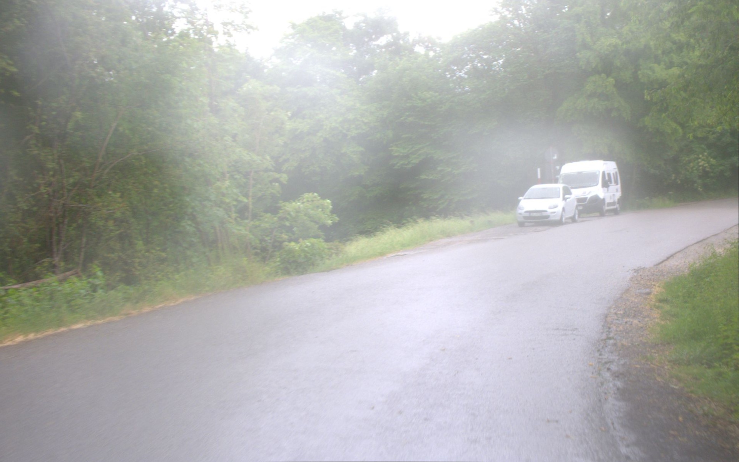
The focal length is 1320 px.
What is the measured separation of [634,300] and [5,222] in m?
11.8

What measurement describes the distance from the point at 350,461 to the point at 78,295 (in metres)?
12.0

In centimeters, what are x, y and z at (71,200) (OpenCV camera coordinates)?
(-563, -50, 2516)

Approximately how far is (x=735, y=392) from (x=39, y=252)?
16534mm

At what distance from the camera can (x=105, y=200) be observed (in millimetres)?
26603

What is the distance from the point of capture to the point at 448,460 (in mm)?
7922

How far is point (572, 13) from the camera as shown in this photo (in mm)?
75232

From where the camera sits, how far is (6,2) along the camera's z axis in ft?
83.5

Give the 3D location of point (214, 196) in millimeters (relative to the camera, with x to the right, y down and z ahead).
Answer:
(-3350, -640, 28965)

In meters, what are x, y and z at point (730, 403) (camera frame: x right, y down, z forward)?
(2.98, 1.44, 10.82)

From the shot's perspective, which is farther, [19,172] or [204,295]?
[19,172]

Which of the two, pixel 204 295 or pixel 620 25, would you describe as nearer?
pixel 204 295

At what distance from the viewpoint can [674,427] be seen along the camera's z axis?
9294 millimetres

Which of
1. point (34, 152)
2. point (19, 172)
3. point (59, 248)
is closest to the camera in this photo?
point (19, 172)

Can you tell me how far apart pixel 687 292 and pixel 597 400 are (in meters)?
9.75

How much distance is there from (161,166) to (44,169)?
2969 mm

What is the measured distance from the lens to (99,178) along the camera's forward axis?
26.6m

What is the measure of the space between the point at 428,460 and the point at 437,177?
7162 cm

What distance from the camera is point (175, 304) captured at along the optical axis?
18.0 m

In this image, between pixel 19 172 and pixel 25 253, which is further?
pixel 25 253

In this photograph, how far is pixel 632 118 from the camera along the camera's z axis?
73.2 meters

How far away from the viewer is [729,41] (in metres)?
22.2

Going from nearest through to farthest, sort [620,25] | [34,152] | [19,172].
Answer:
[19,172] → [34,152] → [620,25]
